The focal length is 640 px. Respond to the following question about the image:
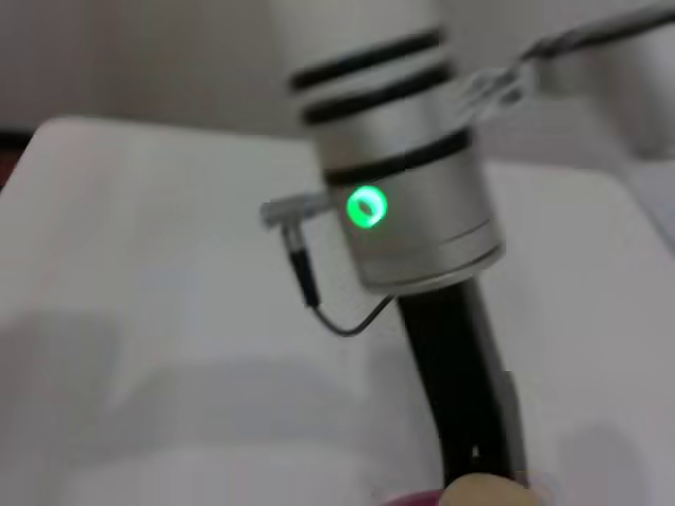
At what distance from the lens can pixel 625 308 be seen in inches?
21.30

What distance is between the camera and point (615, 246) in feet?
2.00

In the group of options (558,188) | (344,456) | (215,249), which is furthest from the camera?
(558,188)

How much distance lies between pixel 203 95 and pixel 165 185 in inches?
10.31

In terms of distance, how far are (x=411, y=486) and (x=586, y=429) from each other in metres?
0.14

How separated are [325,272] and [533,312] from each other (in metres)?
0.17

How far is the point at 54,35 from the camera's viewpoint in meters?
0.76

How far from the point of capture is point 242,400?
16.19 inches

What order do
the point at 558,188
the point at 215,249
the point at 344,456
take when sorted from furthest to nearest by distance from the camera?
1. the point at 558,188
2. the point at 215,249
3. the point at 344,456

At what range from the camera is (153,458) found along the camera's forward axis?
371 millimetres

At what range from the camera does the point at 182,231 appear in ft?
1.74

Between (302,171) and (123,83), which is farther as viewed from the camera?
(123,83)

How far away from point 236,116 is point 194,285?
390 millimetres

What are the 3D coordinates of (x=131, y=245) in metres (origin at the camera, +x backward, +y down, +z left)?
(-0.508, -0.007, 0.169)

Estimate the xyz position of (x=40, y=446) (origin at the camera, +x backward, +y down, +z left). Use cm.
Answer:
(-36.7, 10.9, 17.3)

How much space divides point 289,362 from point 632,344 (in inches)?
10.73

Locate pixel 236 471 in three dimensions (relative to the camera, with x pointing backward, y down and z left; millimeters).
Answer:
(-373, 126, 63)

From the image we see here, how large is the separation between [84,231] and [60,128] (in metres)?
0.16

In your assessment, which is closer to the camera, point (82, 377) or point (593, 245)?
point (82, 377)

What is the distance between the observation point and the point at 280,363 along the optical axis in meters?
0.44

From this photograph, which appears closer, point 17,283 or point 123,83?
point 17,283

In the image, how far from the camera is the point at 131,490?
1.161 ft

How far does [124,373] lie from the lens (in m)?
0.41
